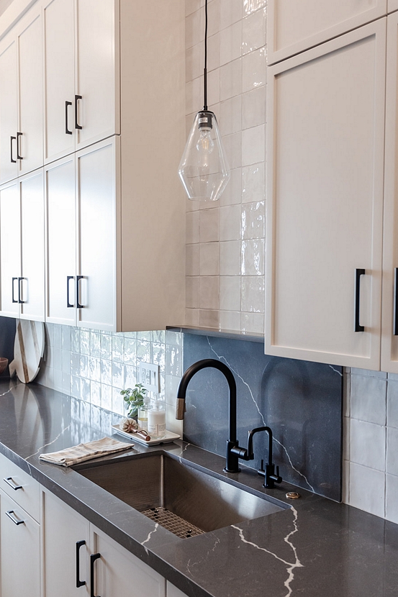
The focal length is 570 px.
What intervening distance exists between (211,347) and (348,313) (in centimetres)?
92

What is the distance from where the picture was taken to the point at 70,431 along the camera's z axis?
2.39 m

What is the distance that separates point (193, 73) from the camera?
6.92ft

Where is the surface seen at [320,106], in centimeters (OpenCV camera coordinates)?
(26, -41, 121)

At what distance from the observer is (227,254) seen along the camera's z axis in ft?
6.47

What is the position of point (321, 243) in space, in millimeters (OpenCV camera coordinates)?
(261, -117, 1218)

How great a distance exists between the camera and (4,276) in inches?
121

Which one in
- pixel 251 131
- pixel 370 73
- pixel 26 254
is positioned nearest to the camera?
pixel 370 73

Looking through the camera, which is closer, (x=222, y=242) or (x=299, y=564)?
(x=299, y=564)

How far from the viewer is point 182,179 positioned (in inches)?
62.8

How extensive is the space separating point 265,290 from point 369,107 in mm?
463

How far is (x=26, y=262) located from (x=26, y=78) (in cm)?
86

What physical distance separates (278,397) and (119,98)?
1.14 m

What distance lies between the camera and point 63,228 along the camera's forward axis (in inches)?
93.5

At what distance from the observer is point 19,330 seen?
3.71 meters

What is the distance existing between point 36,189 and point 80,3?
0.83 m

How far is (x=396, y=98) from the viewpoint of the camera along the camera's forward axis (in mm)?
1046

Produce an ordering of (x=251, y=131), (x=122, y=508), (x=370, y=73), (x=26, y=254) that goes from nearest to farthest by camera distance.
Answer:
(x=370, y=73) → (x=122, y=508) → (x=251, y=131) → (x=26, y=254)

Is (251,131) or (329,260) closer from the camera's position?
(329,260)

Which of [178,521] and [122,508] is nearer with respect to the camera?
[122,508]

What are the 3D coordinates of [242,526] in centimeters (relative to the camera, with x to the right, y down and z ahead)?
(11, 57, 143)

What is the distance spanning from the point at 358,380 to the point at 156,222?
0.96 meters

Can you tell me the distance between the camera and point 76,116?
221cm
